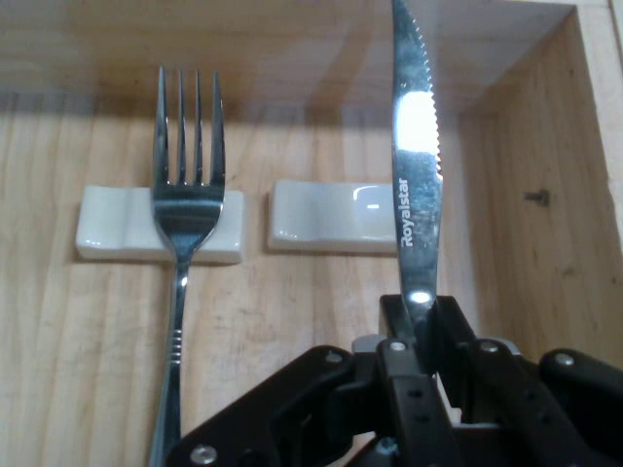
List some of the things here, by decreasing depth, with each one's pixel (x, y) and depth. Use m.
wooden box: [530, 94]; 0.285 m
white ceramic cutlery rest: [306, 216]; 0.279 m
white ceramic cutlery rest: [115, 223]; 0.268 m
silver fork: [185, 214]; 0.267 m

